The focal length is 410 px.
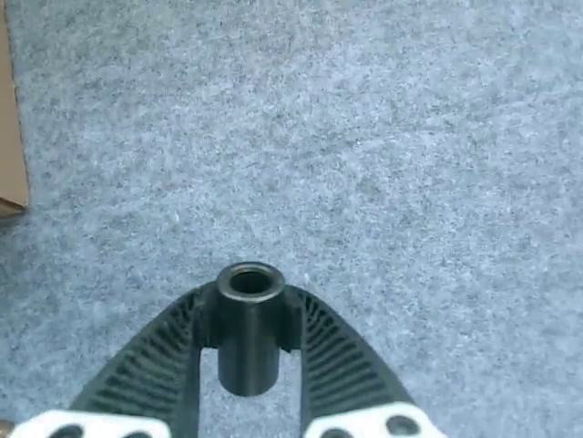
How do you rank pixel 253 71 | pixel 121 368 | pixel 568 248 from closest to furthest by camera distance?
pixel 121 368 < pixel 568 248 < pixel 253 71

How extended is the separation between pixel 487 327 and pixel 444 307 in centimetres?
1.8

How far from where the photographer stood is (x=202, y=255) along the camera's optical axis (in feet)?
0.593

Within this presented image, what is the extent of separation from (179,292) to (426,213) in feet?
0.368

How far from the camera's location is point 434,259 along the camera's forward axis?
0.174m

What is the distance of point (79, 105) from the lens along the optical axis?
0.667 ft

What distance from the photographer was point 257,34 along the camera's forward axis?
8.10 inches

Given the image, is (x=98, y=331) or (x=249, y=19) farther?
(x=249, y=19)

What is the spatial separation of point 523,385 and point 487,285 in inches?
1.56

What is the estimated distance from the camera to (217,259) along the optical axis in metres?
0.180

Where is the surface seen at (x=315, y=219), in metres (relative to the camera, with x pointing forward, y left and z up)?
(0.181, -0.008, 0.000)

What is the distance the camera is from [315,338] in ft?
0.338

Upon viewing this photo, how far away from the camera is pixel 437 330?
0.167 meters

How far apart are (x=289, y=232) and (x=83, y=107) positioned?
0.120 metres

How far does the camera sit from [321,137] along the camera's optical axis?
0.191 metres

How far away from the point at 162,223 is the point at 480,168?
0.144 m

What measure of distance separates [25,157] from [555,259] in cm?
24.5

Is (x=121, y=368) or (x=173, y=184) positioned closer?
(x=121, y=368)

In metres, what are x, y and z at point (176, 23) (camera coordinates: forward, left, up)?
(0.209, 0.062, 0.099)

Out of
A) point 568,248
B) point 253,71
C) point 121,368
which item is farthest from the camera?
point 253,71

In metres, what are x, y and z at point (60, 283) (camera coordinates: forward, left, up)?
(0.183, 0.105, -0.029)

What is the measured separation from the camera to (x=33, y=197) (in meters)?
0.194
